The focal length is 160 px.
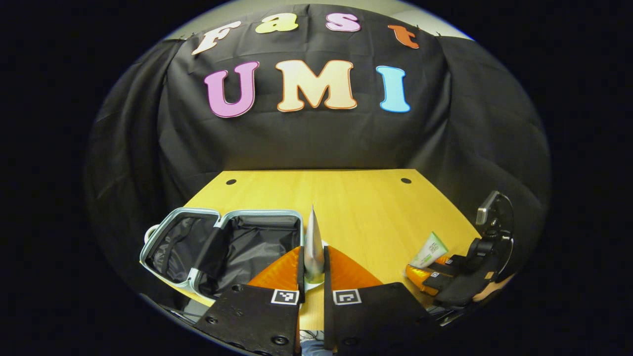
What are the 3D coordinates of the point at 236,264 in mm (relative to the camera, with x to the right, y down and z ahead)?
(-186, 222, 286)

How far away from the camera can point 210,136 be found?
66.8 cm

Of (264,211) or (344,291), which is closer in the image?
(344,291)

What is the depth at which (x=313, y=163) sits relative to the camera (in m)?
0.77

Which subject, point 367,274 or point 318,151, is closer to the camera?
point 367,274

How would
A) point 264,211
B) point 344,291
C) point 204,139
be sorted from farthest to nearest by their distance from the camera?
point 204,139 > point 264,211 > point 344,291

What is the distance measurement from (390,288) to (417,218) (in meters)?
0.47

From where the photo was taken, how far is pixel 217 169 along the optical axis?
0.80m

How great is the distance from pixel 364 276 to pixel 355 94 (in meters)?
0.71

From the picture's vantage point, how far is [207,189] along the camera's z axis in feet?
2.08

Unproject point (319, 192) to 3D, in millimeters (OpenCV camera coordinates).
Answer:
(11, 49, 601)

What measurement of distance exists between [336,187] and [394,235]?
32.1cm

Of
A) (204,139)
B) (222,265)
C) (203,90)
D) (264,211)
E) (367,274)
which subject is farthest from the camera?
(204,139)

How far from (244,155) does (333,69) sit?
2.075 ft

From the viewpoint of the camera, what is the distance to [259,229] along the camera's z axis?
398 millimetres

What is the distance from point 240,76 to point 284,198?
634 millimetres

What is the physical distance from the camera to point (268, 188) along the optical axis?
63.8 centimetres

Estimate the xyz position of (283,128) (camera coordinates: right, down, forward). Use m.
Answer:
(-0.149, -0.265, 0.665)

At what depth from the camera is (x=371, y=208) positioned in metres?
0.50

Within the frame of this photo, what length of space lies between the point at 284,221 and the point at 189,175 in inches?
31.69

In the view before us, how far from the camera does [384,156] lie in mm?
741

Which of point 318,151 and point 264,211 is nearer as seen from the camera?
point 264,211

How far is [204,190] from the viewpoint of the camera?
24.46 inches
